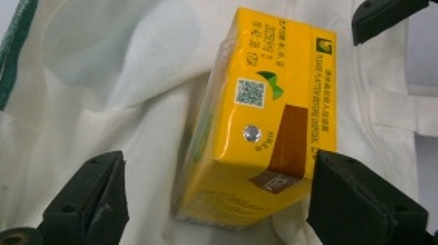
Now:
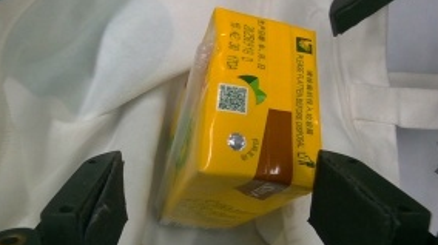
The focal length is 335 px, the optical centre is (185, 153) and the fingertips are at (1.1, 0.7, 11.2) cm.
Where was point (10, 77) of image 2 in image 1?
[46, 65]
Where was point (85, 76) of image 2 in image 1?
[114, 70]
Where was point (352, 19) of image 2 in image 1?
[373, 29]
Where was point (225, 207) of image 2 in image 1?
[240, 201]
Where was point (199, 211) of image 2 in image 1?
[214, 206]
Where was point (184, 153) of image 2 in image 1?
[202, 147]
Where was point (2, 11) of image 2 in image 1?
out of view
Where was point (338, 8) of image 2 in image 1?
[360, 18]
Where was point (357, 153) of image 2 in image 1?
[376, 156]
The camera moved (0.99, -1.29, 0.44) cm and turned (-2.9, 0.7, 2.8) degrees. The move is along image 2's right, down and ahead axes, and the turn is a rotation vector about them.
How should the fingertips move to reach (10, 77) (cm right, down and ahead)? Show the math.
Match in image 1: (46, 65)
Lens distortion: small
Corrected for the turn = (46, 65) rotated by (2.9, -0.7, -2.8) degrees = (35, 53)
Disparity in x = 35 - 10 = 25 px
Pixels from centre = 35 - 185 = -150 px
Depth = (focal length * move right - pixels from centre * move ahead) / disparity = (335 * 0.99 - (-150) * 0.44) / 25 = (331.65 - (-66)) / 25 = 397.65 / 25 = 15.9 cm
Right of the camera = (x - centre x) * depth / focal length = (10 - 185) * 15.9 / 335 = -8.3 cm
Down from the camera = (y - centre y) * depth / focal length = (77 - 153) * 15.9 / 335 = -3.6 cm
From the fingertips = (right, down, depth) - fingertips = (-8.3, -3.6, 15.9) - (1.1, 0.7, 11.2) = (-9.4, -4.3, 4.7) cm
Would the fingertips close on that exact spot? no
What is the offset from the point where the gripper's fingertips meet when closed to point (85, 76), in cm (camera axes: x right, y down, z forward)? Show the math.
Match in image 1: (114, 70)
Lens distortion: small
Corrected for the turn = (114, 70) rotated by (2.9, -0.7, -2.8) degrees = (104, 55)
Disparity in y = 55 - 76 = -21 px
Pixels from centre = 55 - 153 = -98 px
Depth = (focal length * move down - pixels from centre * move ahead) / disparity = (335 * (-1.29) - (-98) * 0.44) / (-21) = (-432.15 - (-43.12)) / (-21) = -389.03 / (-21) = 18.5 cm
Right of the camera = (x - centre x) * depth / focal length = (85 - 185) * 18.5 / 335 = -5.5 cm
Down from the camera = (y - centre y) * depth / focal length = (76 - 153) * 18.5 / 335 = -4.3 cm
From the fingertips = (right, down, depth) - fingertips = (-5.5, -4.3, 18.5) - (1.1, 0.7, 11.2) = (-6.6, -5.0, 7.3) cm
Would the fingertips close on that exact spot? no
